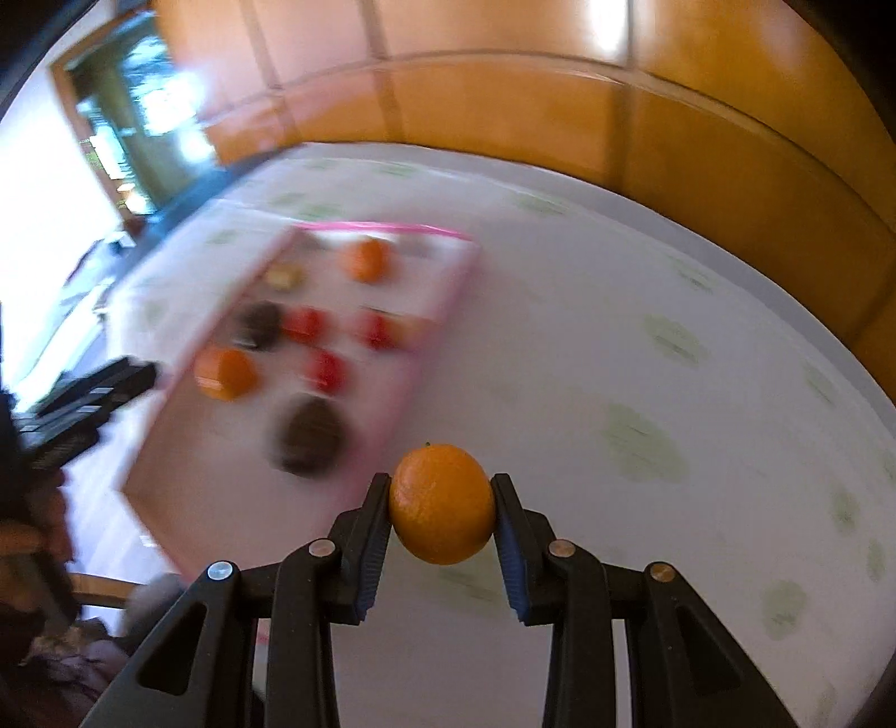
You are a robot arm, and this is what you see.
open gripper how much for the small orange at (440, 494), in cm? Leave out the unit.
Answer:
3
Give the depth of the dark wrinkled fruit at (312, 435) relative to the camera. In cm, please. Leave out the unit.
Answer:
18
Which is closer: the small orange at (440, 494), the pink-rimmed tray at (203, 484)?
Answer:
small orange
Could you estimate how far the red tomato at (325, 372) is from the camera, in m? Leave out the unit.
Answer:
0.21
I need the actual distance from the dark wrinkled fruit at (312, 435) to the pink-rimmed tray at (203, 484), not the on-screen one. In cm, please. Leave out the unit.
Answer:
11
